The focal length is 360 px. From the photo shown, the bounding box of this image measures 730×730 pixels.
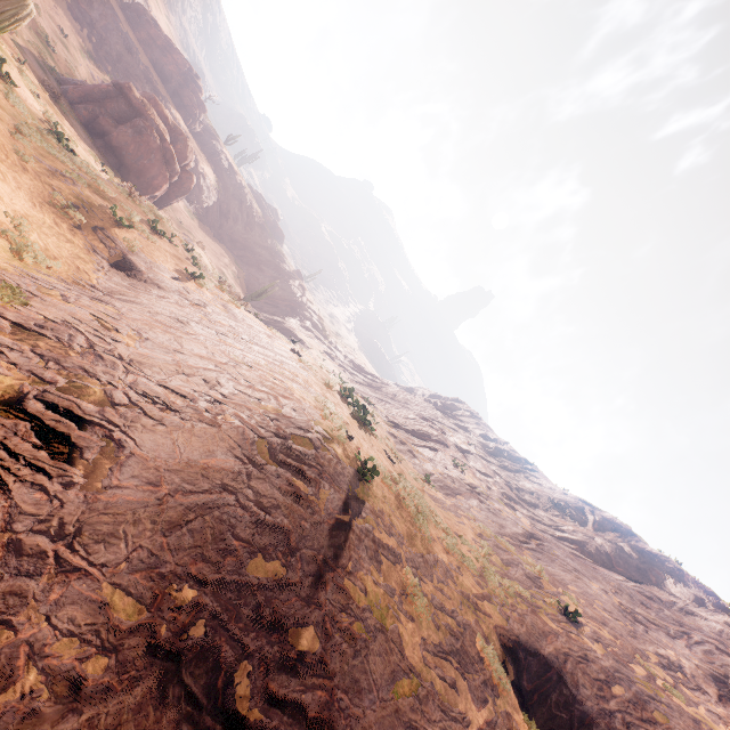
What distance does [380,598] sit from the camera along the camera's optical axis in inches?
249

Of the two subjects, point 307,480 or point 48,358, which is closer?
point 48,358

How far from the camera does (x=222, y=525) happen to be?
496 cm

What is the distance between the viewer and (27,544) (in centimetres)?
342

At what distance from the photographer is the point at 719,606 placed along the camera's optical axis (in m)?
25.1

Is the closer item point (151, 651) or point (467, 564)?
point (151, 651)

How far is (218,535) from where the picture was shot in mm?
4828

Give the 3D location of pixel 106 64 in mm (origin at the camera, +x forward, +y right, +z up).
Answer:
(37875, -26808, 31188)

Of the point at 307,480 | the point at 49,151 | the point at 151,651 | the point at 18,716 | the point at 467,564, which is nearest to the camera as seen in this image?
the point at 18,716

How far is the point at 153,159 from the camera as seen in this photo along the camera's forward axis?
979 inches

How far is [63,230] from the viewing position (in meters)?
9.79

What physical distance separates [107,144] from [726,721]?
132ft

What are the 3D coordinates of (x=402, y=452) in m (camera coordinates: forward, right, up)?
(21.25, 2.16, -5.08)

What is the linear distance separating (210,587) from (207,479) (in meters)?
1.40

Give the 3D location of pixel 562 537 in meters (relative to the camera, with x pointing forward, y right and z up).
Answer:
(27.67, 15.00, -13.10)

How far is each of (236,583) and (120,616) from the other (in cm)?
132

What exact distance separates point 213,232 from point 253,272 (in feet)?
24.6

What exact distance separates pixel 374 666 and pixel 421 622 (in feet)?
6.14

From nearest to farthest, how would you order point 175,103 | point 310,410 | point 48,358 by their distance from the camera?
point 48,358, point 310,410, point 175,103

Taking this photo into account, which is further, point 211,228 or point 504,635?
point 211,228

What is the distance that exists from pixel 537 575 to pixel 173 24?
95.5m

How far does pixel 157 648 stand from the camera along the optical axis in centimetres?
370

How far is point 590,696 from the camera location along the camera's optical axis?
8.68m
